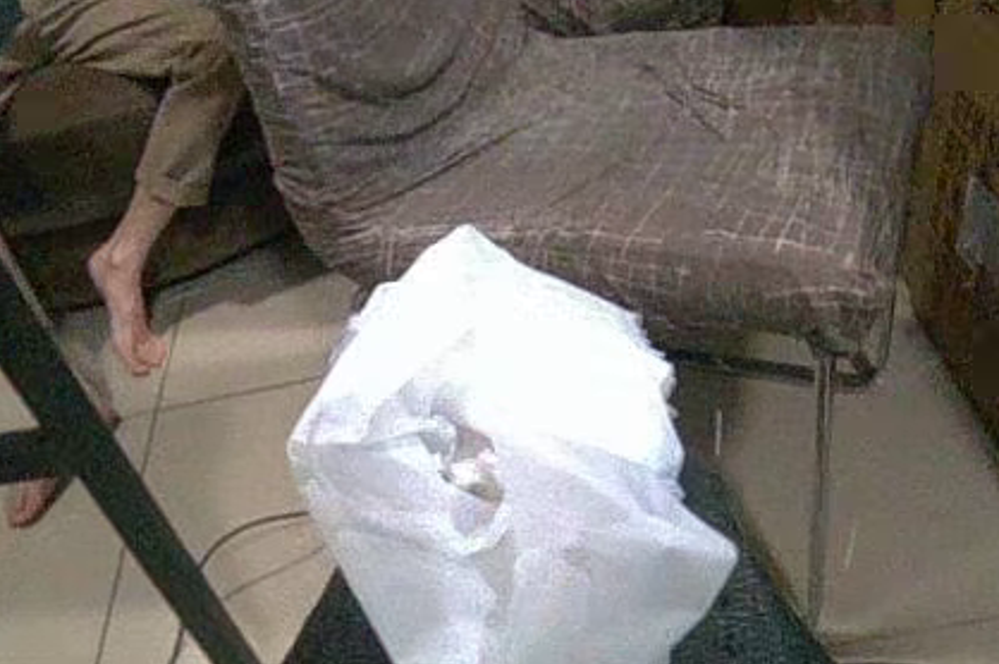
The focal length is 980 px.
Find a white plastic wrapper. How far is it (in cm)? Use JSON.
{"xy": [488, 452], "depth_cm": 6.7}
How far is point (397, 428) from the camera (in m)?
0.067
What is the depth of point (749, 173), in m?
0.700
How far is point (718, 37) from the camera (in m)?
0.860
